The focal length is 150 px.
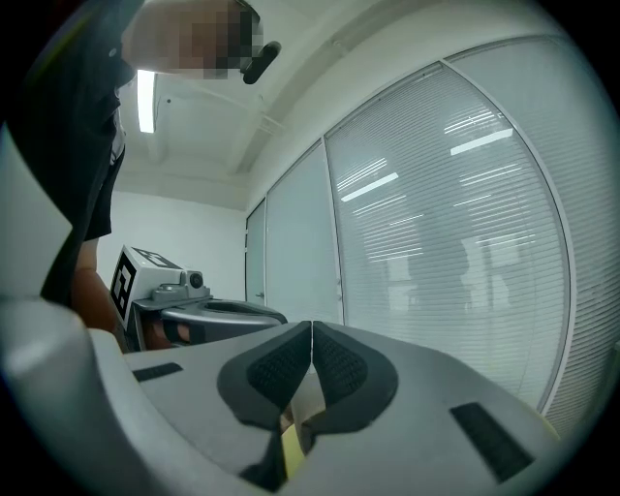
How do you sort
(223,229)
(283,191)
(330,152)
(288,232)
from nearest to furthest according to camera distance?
(330,152), (288,232), (283,191), (223,229)

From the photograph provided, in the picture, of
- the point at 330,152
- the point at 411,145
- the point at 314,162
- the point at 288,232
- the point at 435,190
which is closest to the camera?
the point at 435,190

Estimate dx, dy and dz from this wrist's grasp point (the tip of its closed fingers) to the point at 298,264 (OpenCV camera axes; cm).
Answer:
(-9.3, 9.6, 104.9)

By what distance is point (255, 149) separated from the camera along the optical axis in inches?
90.12

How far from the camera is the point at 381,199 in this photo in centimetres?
69.7

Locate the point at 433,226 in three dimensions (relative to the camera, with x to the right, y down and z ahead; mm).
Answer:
(510, -84, 506)

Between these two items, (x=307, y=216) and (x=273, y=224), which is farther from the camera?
(x=273, y=224)

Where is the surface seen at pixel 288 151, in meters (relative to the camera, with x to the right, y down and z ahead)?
(-0.267, -1.089, 1.501)

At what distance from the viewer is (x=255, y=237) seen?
2023mm

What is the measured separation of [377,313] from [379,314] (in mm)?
11

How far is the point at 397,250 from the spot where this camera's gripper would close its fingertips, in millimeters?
657

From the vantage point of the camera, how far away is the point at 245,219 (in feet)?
8.18

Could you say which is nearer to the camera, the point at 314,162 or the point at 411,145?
the point at 411,145

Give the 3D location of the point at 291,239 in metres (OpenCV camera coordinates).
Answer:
(-0.178, -0.057, 1.269)

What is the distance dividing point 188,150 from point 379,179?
3.08 meters

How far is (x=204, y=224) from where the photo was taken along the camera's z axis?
208.1 centimetres

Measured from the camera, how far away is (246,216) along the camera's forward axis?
244.6 centimetres

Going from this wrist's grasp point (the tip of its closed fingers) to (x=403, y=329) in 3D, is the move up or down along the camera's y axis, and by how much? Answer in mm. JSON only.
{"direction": "down", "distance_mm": 329}

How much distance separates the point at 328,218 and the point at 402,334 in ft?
2.55

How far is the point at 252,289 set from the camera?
1.96 meters

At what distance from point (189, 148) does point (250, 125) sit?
4.124 feet

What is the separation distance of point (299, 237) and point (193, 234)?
76.41 inches

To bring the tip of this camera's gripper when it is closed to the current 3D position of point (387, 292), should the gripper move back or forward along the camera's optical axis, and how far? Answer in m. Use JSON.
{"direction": "forward", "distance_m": 0.529}

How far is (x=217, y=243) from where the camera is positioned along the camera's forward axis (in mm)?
2148

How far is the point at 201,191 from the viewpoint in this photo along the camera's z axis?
212.6 cm

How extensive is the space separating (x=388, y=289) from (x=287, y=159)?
1.59m

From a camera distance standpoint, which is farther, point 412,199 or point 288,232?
point 288,232
